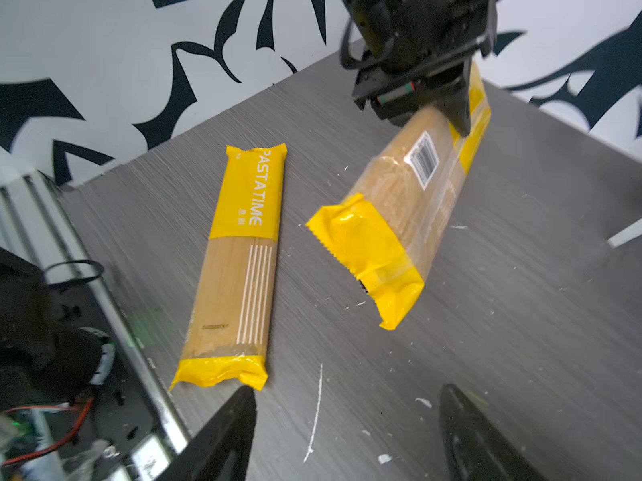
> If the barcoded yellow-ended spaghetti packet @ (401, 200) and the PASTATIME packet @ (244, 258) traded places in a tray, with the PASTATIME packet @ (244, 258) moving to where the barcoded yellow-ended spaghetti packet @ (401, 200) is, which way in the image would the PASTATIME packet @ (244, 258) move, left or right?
right
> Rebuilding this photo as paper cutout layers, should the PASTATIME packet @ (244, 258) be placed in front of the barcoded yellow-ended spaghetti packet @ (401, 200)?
no
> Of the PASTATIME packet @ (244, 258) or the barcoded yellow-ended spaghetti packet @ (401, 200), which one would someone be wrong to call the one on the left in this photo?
the barcoded yellow-ended spaghetti packet
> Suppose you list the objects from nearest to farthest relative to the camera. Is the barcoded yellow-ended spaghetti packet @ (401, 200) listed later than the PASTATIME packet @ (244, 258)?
no
